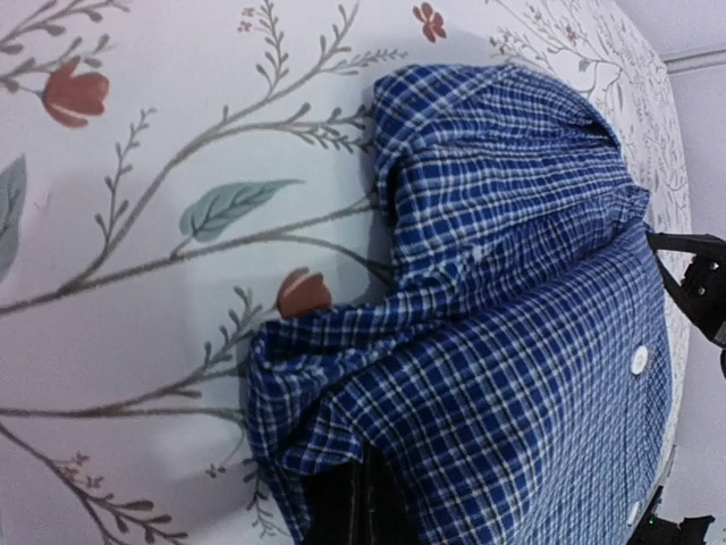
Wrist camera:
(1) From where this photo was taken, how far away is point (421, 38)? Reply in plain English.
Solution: From the look of it, point (421, 38) is 118mm from the camera.
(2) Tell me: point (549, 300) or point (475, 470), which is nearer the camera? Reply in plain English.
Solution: When point (549, 300) and point (475, 470) are compared by distance to the camera, the closer is point (475, 470).
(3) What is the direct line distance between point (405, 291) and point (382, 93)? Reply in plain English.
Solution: Straight-line distance, point (405, 291) to point (382, 93): 57mm.
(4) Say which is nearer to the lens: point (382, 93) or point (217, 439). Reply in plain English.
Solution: Measured from the camera, the closer of point (382, 93) and point (217, 439) is point (217, 439).
